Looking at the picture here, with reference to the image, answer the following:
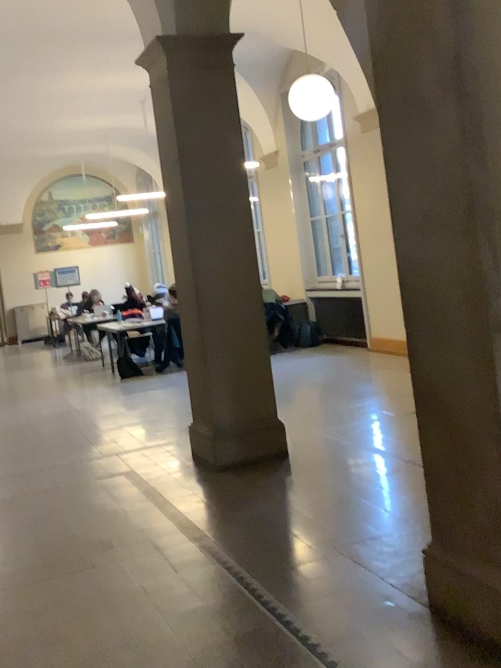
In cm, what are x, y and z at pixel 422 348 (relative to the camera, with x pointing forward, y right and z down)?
(331, 69, 6)

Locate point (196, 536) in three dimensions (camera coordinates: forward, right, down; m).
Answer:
(4.62, -0.31, 1.12)

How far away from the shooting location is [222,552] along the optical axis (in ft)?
14.3

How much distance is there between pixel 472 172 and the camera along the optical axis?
2.92 metres

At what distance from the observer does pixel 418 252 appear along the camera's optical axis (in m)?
3.22

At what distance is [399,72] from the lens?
10.4 feet

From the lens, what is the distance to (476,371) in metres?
3.13

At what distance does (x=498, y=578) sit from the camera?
3.11 m

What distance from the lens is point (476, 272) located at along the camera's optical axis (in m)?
3.00

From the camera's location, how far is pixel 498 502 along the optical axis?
310cm

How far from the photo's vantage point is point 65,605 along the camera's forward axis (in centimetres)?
394

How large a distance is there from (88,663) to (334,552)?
140cm

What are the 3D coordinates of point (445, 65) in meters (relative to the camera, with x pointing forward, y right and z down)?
(2.92, 0.71, -0.98)
